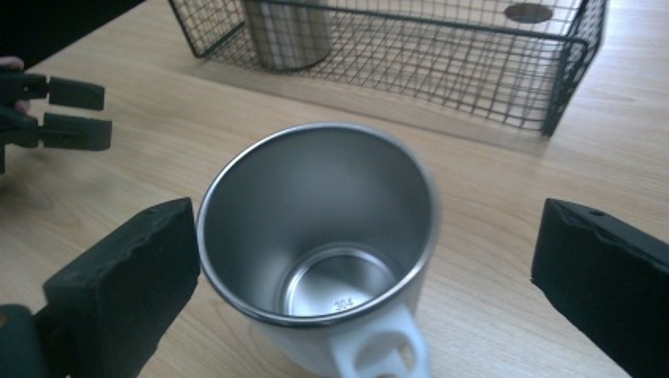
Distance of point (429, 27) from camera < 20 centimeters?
Nope.
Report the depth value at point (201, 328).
20.1 centimeters.
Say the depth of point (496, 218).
22.4 centimeters.
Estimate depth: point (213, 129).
31.9 centimeters.
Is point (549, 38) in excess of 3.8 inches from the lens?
Yep.
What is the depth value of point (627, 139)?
25.1 centimeters.
